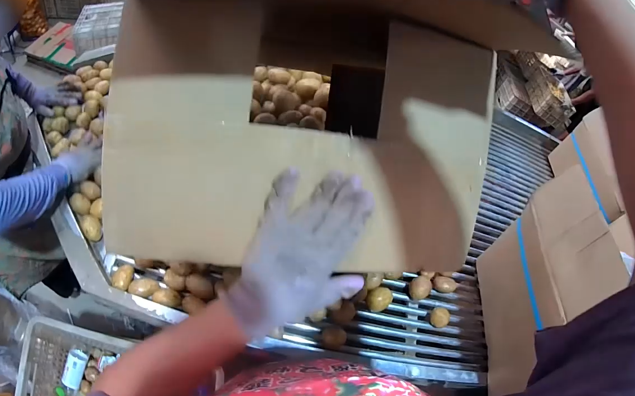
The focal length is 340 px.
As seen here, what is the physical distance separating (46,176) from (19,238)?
0.192 metres

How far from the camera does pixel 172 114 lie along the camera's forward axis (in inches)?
11.49

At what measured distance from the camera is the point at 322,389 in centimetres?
26.7

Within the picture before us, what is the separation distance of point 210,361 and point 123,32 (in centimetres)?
32.2

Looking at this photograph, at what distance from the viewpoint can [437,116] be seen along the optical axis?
1.178ft

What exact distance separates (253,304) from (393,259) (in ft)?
0.538

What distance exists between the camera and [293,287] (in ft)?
0.999

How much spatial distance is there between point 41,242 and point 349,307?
0.736m

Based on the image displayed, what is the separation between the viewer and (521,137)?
1.197 m

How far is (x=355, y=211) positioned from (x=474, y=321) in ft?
1.921

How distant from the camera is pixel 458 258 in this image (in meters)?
0.393

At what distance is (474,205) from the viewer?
1.243 ft

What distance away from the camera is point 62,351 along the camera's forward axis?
74.4cm

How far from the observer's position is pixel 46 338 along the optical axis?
0.646m

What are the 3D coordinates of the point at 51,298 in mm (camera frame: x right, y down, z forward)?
(-1109, 407, 1068)

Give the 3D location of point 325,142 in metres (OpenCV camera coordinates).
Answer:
(0.008, -0.056, 0.340)

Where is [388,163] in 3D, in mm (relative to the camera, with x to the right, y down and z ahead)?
(76, -37, 362)

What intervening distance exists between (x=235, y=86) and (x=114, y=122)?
0.122m
